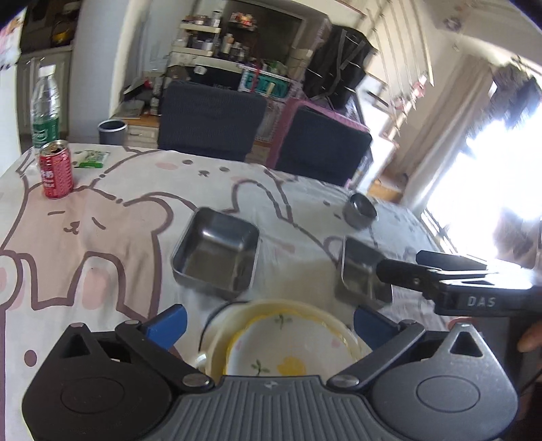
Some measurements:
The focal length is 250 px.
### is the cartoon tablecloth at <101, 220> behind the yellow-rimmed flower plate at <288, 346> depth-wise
Yes.

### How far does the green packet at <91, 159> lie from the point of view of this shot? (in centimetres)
44.0 centimetres or so.

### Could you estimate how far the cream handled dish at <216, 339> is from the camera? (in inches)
About 9.4 inches from the camera.

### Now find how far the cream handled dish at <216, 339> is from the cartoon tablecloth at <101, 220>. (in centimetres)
They're about 29.0 centimetres apart.

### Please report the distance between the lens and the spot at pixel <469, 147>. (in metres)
I'd estimate 2.120 metres.

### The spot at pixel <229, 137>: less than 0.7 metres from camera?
No.

